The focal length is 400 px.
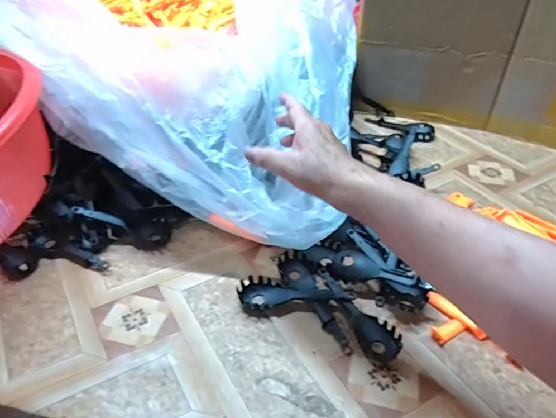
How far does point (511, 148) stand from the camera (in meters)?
0.669

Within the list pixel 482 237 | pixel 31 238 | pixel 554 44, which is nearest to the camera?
pixel 482 237

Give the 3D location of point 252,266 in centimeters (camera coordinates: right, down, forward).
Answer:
(-3.1, 7.0, 48.8)

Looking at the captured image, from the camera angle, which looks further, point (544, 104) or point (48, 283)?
point (544, 104)

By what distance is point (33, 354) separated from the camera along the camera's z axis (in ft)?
1.337

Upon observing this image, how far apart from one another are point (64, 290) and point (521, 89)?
738 mm

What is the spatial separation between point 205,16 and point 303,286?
0.510m

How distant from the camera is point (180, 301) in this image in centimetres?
45.2

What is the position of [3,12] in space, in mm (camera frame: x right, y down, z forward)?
(-354, -254, 519)

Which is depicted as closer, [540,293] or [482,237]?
[540,293]

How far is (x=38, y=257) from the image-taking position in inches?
19.66

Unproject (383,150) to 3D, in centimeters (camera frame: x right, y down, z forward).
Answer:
(17.0, -9.5, 65.1)

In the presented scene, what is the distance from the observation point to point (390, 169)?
604mm

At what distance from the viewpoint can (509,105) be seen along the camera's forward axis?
2.242 feet

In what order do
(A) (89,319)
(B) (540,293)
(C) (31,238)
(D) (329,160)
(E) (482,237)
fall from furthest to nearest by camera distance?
(C) (31,238), (A) (89,319), (D) (329,160), (E) (482,237), (B) (540,293)

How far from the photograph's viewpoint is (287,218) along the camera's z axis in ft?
1.551

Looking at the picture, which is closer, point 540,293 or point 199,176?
point 540,293

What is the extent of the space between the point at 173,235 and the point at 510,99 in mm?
592

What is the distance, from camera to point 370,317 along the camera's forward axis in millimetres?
420

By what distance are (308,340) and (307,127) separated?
21.4 cm

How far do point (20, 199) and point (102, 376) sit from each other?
12.48 inches

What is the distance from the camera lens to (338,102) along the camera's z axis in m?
0.555

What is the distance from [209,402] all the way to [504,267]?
27.4cm
